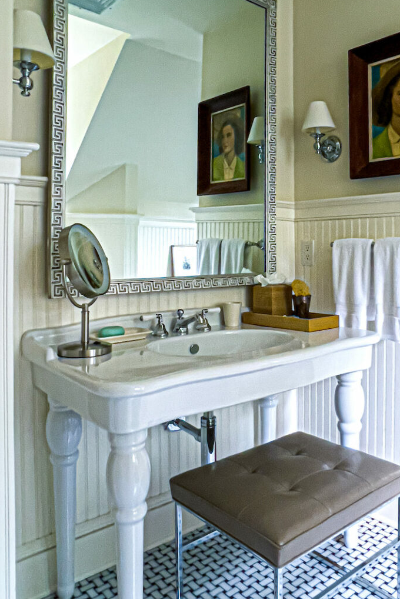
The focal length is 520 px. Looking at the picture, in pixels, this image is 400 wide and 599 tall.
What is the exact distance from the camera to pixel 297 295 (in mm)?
1928

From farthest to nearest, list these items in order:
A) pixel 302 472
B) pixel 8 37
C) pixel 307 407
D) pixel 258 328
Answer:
pixel 307 407
pixel 258 328
pixel 302 472
pixel 8 37

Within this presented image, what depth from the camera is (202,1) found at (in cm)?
190

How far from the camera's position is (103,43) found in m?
1.65

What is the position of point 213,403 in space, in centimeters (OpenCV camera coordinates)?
(4, 26, 129)

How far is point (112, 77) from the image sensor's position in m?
1.67

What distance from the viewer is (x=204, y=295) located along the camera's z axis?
2.02 metres

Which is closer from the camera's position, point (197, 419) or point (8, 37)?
point (8, 37)

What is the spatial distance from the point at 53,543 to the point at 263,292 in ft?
3.72

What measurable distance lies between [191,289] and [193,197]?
0.33 m

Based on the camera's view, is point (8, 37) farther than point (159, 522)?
No

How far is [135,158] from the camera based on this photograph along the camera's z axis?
5.72 feet

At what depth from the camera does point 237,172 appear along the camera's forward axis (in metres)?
2.02

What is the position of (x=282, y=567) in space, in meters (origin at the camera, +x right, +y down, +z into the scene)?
(0.19, 0.61, 1.16)

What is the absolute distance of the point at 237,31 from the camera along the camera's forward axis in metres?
2.03

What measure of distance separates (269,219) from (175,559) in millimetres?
1356

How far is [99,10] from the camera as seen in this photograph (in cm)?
165

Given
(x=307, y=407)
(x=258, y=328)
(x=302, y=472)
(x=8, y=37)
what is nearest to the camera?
(x=8, y=37)

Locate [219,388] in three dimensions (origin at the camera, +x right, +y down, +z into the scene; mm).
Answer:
(50, 221, 1293)

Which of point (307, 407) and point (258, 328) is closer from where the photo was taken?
point (258, 328)

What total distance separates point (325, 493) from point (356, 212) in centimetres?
119

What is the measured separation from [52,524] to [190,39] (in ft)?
5.57

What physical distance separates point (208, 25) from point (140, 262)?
91 cm
